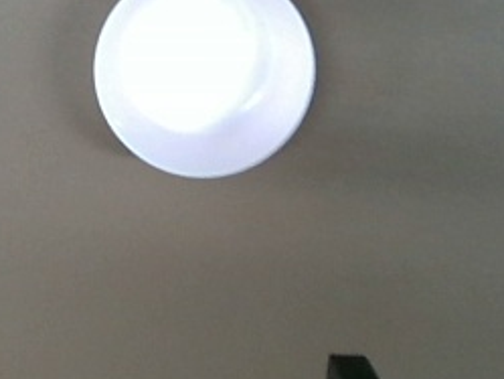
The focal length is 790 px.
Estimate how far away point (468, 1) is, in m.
0.45
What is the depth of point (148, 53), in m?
0.45
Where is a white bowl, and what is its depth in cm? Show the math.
Position in the image: (205, 53)
Endpoints: (96, 69), (314, 69)
Span in pixels = 314 - 96 = 218 px
True span: about 12.3 cm
Distance = focal length * true span / span in pixels = 790 * 12.3 / 218 = 44.6 cm
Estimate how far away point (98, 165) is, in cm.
47.8
